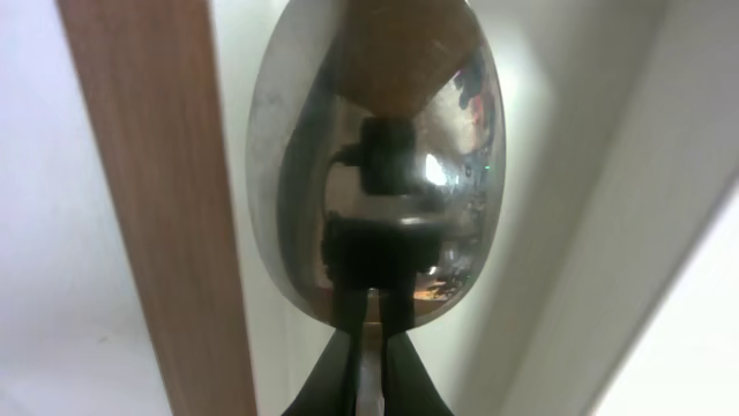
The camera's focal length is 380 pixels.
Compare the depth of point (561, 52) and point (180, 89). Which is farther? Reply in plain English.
That would be point (180, 89).

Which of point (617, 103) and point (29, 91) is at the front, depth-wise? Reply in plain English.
Point (617, 103), it seems.

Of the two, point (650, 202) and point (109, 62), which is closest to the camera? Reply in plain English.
Should be point (650, 202).

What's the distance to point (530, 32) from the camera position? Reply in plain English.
Estimated at 4.2 inches.

